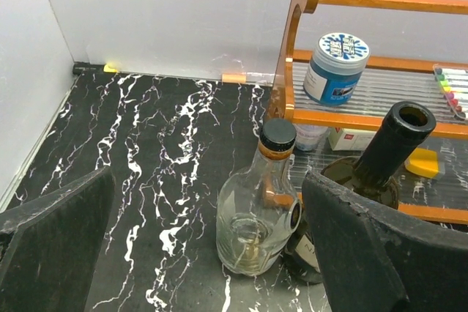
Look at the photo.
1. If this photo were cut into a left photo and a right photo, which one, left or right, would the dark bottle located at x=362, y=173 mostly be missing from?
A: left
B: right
A
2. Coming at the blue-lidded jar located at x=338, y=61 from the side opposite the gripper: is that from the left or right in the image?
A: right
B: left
A
